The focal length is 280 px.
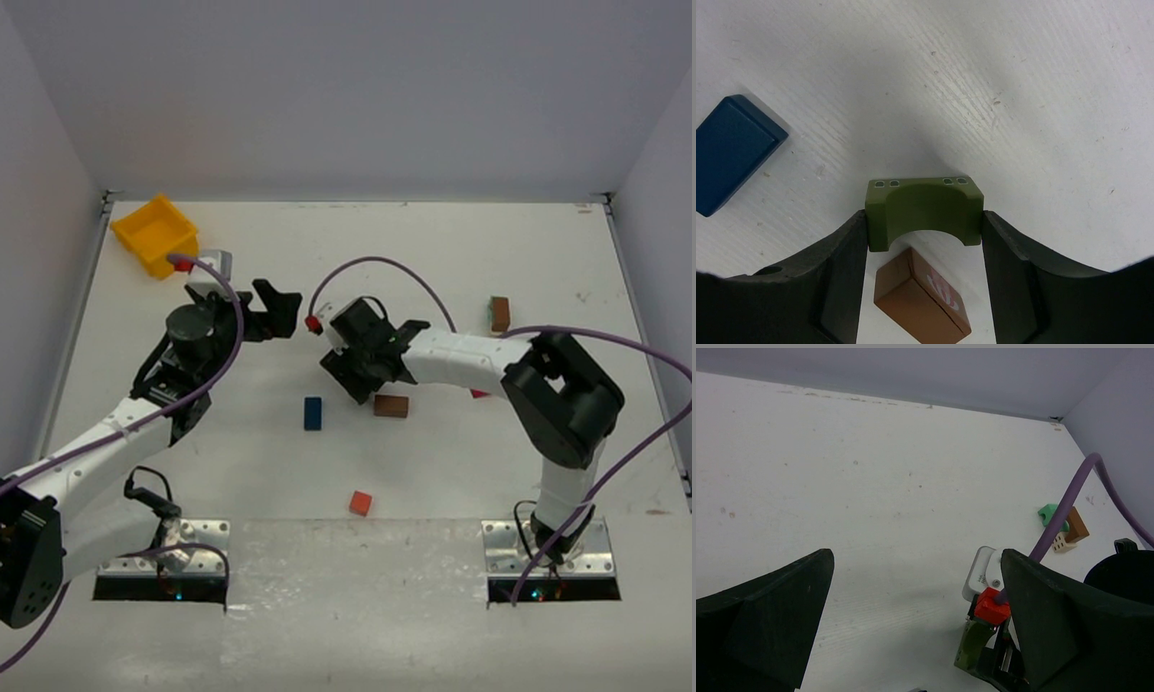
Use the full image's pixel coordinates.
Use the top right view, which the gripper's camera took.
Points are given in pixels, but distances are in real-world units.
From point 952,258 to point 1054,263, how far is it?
11.6 cm

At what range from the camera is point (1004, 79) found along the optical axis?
149 millimetres

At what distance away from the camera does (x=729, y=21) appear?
4.99 inches

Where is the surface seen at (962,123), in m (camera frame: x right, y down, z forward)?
(0.017, -0.029, 0.155)

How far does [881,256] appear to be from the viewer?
0.179 meters

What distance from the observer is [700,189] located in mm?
138

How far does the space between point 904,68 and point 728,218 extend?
13.0cm

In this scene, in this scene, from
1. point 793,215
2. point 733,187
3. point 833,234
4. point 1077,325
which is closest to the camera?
point 1077,325

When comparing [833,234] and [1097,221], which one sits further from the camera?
[1097,221]

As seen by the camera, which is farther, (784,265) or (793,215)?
(793,215)

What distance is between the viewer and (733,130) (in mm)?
131

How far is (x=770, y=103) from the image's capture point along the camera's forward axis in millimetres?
141

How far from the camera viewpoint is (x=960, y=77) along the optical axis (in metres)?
0.146

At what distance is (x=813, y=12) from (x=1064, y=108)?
13.9 centimetres

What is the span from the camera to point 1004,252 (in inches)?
3.86

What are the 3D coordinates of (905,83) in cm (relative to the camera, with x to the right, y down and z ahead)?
(-1.3, -4.8, 14.4)

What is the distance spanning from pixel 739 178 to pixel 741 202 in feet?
0.080

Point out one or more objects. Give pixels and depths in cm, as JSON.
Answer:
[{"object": "dark green arch block", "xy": [925, 210], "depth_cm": 15.3}, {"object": "brown block", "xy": [921, 301], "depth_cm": 15.9}, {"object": "blue block", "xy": [732, 154], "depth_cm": 13.4}]
